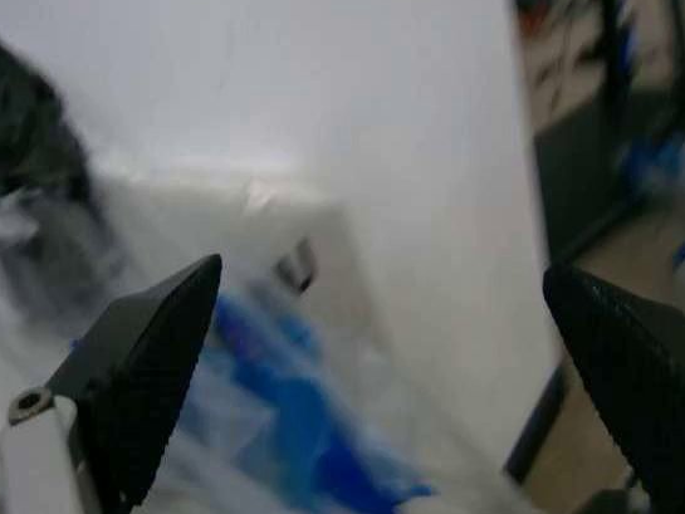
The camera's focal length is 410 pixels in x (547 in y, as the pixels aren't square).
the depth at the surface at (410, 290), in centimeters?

42.2 centimeters

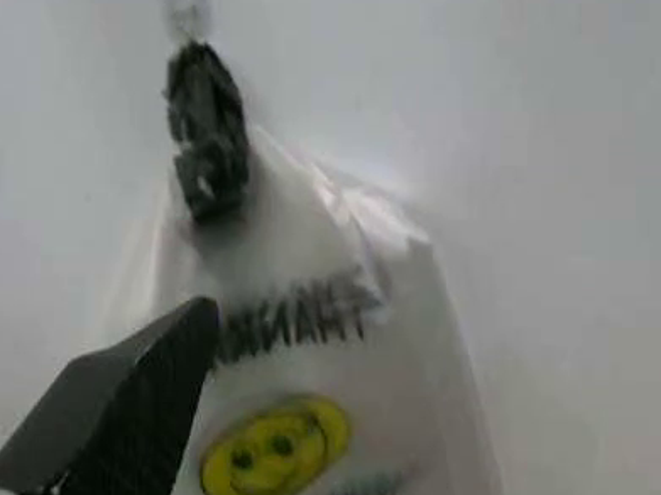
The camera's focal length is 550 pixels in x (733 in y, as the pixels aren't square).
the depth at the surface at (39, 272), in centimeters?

52.6 centimeters

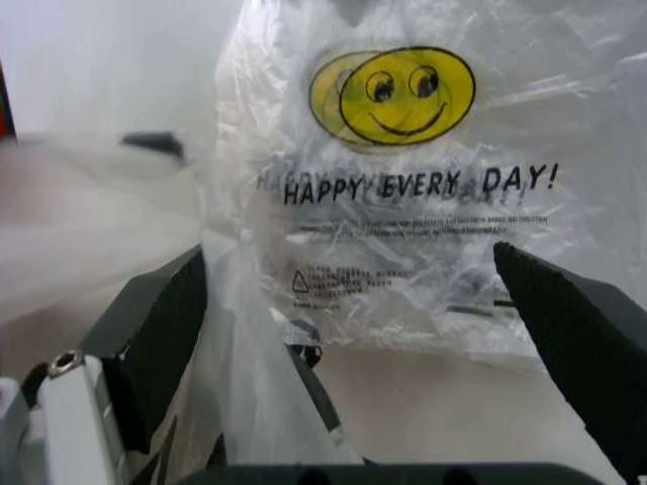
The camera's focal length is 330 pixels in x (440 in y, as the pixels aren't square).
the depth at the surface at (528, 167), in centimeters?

24.6 centimeters

